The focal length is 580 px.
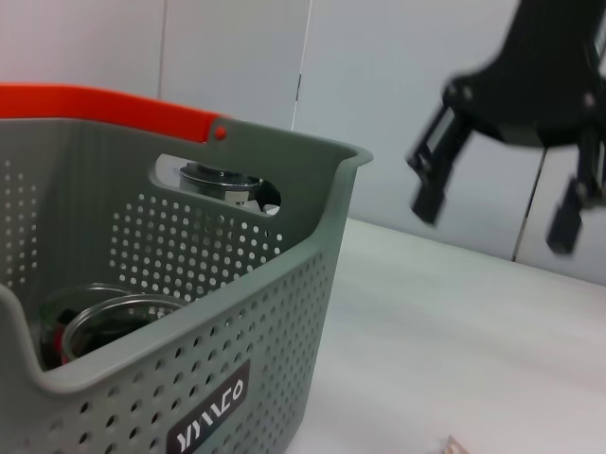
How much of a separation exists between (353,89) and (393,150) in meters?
0.114

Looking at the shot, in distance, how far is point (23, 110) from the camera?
40.1 centimetres

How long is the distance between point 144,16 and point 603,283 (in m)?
0.682

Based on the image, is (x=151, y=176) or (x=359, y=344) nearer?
(x=151, y=176)

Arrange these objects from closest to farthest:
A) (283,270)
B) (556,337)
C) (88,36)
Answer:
(283,270)
(88,36)
(556,337)

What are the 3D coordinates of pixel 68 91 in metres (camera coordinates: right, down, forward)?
(-0.167, -0.102, 0.425)

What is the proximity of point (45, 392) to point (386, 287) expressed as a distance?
21.67 inches

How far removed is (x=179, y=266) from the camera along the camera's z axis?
445 mm

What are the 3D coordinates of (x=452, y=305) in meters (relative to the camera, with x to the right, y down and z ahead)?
(0.172, 0.083, 0.641)

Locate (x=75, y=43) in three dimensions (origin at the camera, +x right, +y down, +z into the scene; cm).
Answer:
(-18.5, -15.7, 48.6)

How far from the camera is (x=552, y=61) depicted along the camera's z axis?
33.4cm

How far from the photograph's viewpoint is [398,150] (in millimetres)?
889

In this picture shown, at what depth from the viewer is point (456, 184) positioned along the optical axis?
86.4 centimetres

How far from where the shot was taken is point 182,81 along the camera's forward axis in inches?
38.86

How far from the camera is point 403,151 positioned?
886 millimetres

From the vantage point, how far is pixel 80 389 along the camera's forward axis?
5.75 inches

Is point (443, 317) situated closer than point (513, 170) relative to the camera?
Yes

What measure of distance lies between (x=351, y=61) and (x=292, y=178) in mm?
554

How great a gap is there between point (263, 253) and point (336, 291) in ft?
0.765

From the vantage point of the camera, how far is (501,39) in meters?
0.799

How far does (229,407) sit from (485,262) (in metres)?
0.640

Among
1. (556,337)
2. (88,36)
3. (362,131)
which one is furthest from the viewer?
(362,131)

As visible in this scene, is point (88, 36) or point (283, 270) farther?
point (88, 36)
